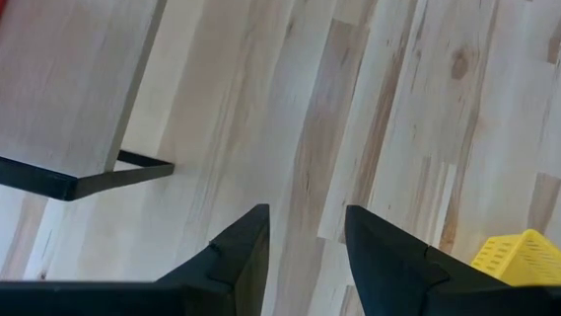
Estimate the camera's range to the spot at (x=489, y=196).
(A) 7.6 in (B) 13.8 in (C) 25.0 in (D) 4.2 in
B
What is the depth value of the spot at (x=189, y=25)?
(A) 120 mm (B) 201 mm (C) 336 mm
C
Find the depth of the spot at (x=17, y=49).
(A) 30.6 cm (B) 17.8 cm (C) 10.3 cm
B
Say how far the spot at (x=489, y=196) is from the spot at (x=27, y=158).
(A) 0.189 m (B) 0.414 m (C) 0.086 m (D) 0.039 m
B
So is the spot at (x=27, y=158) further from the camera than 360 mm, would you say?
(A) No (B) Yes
A
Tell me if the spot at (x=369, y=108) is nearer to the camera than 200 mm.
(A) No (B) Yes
A
